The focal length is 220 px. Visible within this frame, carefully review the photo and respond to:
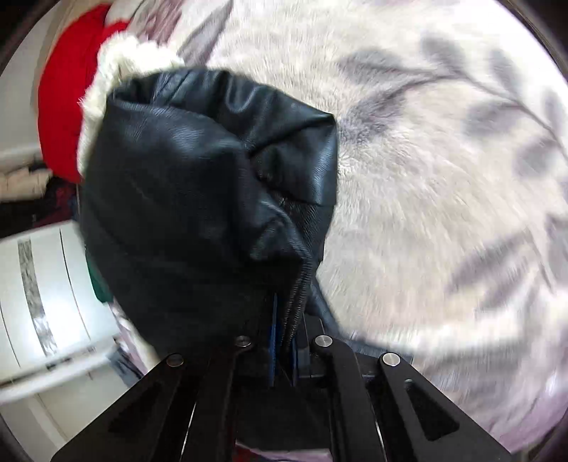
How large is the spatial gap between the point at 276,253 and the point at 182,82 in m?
0.215

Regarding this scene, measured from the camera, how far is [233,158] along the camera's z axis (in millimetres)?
143

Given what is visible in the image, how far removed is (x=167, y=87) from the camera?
173 mm

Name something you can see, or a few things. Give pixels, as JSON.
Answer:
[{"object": "white cabinet", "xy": [42, 295]}, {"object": "red garment", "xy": [67, 103]}, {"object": "cream fluffy garment", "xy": [117, 67]}, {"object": "fleece blanket", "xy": [443, 177]}, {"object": "black leather jacket", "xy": [198, 199]}]

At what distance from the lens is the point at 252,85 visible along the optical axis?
6.95 inches

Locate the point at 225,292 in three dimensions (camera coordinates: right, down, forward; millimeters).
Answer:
(-42, 36, 150)

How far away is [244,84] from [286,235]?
6.59 inches

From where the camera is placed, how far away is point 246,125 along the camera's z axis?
17.4 centimetres

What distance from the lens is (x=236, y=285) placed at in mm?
147

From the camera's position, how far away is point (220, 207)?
0.147 m

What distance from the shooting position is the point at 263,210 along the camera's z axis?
136 mm

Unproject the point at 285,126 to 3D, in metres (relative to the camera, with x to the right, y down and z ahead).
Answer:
(0.001, -0.094, 0.162)

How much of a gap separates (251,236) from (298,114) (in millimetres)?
110

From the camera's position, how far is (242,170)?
14.4cm

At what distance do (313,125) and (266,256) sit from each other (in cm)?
11.1
